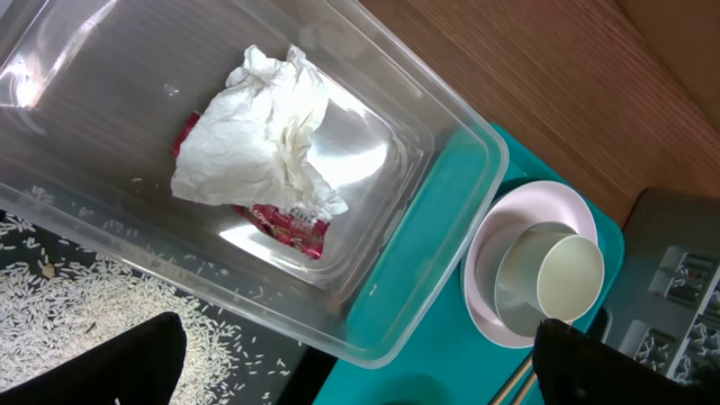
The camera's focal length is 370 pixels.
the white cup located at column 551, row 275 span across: 0.085 m
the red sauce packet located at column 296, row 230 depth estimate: 0.279 m
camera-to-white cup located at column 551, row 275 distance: 0.312 m
